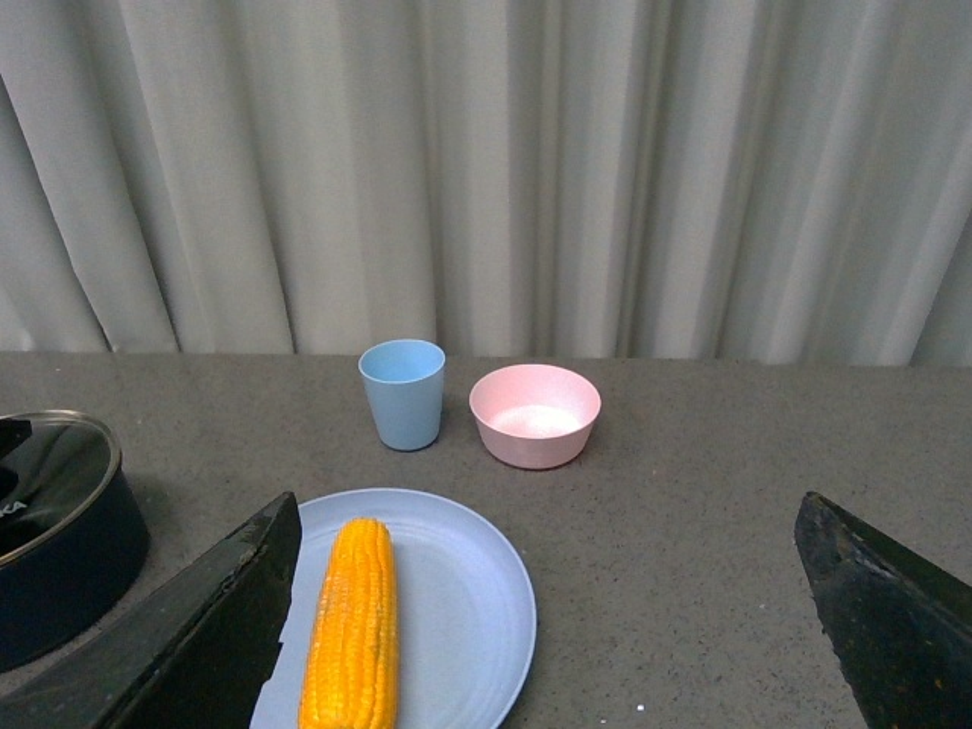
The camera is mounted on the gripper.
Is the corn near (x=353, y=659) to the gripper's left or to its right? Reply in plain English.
Relative to my fingers, the corn near (x=353, y=659) is on my left.
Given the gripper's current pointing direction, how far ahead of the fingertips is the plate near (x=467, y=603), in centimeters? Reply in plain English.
The axial distance from the jaws to the plate near (x=467, y=603) is 19.9 centimeters.
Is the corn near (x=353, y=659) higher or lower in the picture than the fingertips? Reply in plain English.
In the picture, the corn near (x=353, y=659) appears lower than the fingertips.
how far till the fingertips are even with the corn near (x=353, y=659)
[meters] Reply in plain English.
Projected onto the approach axis, the distance from the fingertips to the corn near (x=353, y=659) comes to 0.128 meters.
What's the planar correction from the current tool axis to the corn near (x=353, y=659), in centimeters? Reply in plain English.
The in-plane displacement from the gripper axis to the corn near (x=353, y=659) amounts to 8.1 centimeters left and 22.9 centimeters down.
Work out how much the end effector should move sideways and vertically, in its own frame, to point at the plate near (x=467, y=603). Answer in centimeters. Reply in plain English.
Aligning the claw with the plate near (x=467, y=603) in gripper coordinates takes 2.2 centimeters left and 27.0 centimeters down.
